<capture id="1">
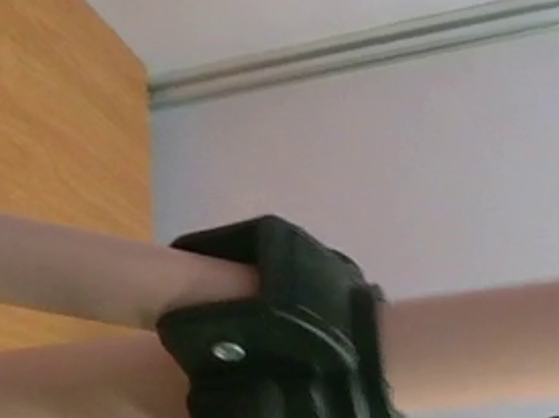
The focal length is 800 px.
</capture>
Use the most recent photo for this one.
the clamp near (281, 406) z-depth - 12 cm
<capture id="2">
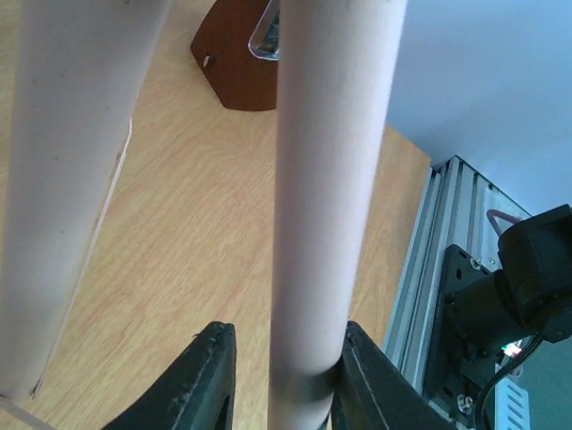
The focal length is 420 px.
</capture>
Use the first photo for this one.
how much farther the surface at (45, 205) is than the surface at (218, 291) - 47 cm
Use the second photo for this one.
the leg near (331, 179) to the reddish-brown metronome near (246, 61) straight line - 39 cm
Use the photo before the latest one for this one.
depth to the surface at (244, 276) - 12 cm
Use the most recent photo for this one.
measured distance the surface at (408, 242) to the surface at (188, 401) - 44 cm
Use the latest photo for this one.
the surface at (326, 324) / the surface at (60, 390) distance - 22 cm
